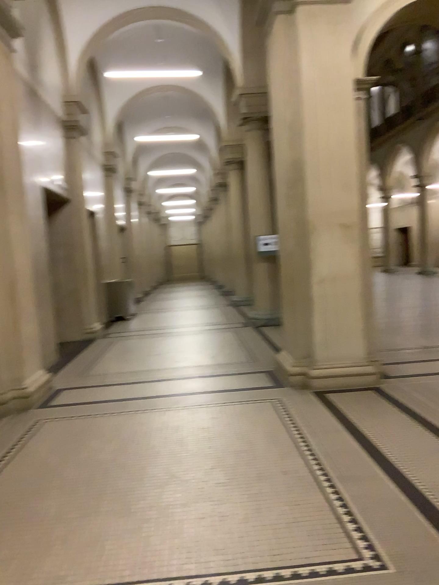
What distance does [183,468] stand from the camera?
132 inches

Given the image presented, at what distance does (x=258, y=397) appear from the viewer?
4.86m

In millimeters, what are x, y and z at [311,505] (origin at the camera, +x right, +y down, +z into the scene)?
(527, 1249, 2779)

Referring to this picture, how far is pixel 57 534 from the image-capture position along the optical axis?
8.62ft

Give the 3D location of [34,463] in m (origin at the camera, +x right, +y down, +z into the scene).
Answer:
(-1.37, 1.33, 3.64)

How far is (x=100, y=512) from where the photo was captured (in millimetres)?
2844

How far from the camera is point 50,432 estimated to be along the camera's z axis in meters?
4.31

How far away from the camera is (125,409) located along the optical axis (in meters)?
4.74

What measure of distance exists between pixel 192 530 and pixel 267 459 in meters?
0.97

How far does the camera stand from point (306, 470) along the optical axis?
321cm

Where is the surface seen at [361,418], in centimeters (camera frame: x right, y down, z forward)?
(121, 112, 412)

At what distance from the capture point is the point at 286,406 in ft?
14.8

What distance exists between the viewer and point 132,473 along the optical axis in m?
3.34

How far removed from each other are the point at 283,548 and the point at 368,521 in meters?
0.50
